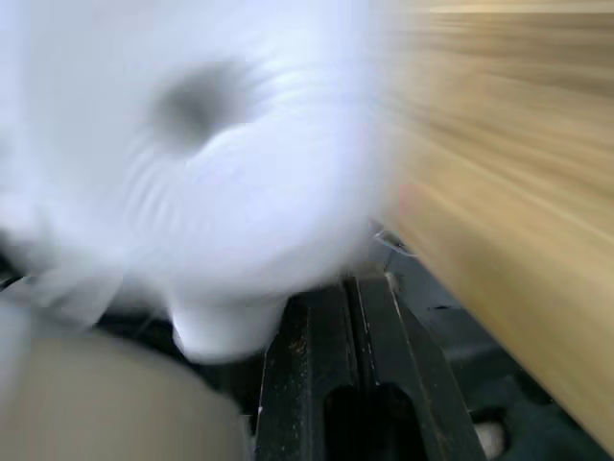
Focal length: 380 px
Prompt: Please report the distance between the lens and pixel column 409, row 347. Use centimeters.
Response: It's roughly 6.0 centimeters from the lens.

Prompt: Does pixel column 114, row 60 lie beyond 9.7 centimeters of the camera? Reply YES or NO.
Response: NO.

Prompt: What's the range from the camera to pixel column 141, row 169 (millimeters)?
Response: I'd say 73 millimeters.

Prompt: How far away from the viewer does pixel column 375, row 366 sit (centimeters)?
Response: I'd say 5.7 centimeters.

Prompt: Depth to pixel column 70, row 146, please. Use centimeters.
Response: Looks like 7.5 centimeters.

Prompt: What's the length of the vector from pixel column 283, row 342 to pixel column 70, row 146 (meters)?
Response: approx 0.058 meters

